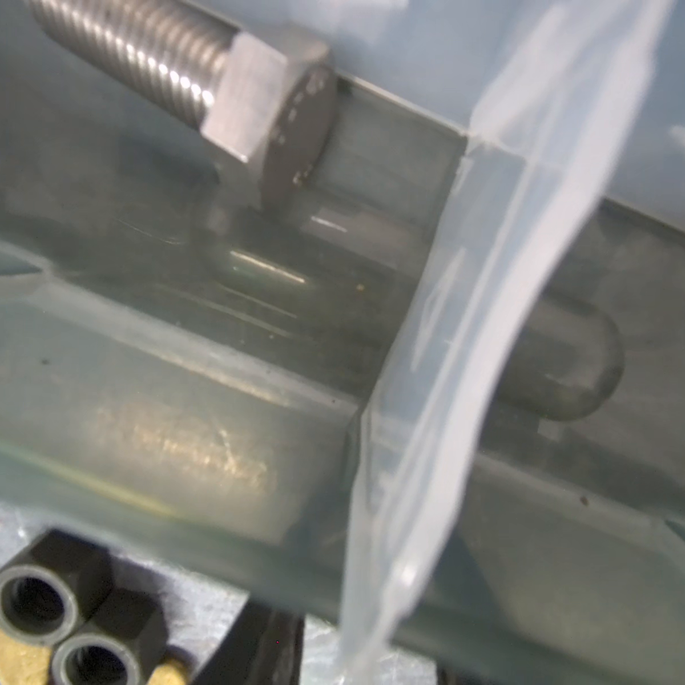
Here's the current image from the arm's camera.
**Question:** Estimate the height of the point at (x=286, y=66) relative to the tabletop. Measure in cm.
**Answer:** It's 2.4 cm up.

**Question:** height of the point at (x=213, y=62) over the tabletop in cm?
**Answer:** It's 1.8 cm up.

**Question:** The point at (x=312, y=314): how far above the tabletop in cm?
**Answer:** Its height is 0.0 cm.

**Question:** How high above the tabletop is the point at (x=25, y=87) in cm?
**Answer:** It's 0.0 cm up.

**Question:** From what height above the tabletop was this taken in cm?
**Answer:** It's 8.4 cm up.

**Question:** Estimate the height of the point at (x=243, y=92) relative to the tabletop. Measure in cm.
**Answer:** It's 2.4 cm up.

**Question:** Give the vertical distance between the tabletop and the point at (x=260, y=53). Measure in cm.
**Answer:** It's 2.4 cm up.

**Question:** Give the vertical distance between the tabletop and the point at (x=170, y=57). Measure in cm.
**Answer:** It's 1.6 cm up.

